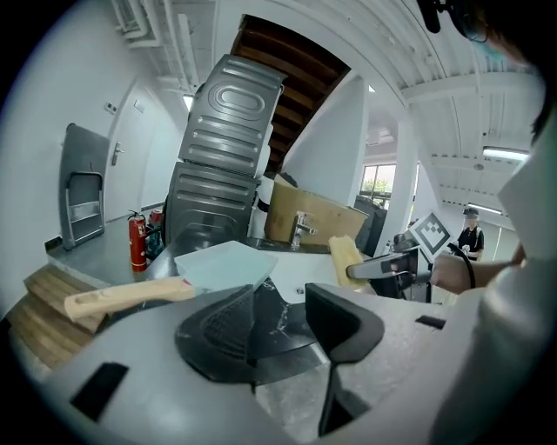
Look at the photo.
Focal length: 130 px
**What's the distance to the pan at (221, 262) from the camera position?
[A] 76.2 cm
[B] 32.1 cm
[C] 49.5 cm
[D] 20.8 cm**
[B] 32.1 cm

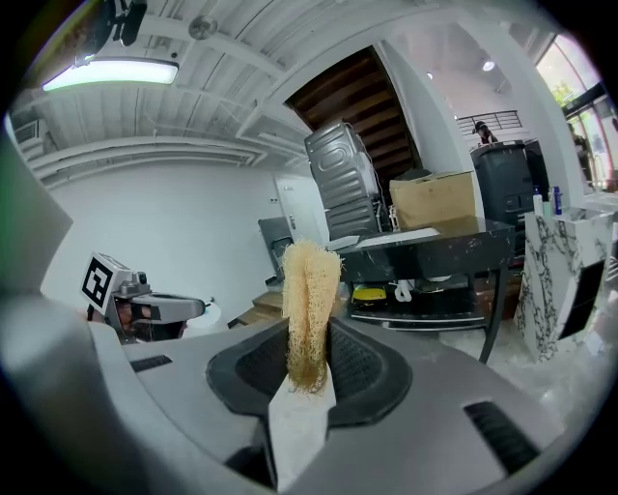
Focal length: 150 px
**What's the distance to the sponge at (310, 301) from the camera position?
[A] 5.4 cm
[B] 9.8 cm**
[B] 9.8 cm

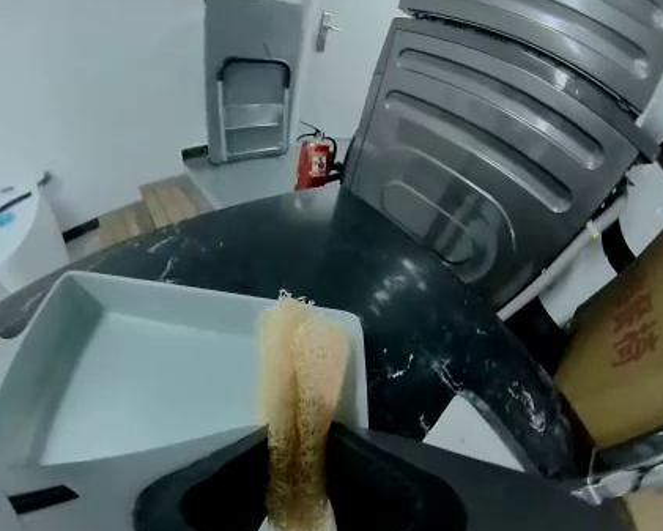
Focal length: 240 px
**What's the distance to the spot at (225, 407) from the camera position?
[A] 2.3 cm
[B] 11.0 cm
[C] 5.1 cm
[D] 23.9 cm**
[B] 11.0 cm

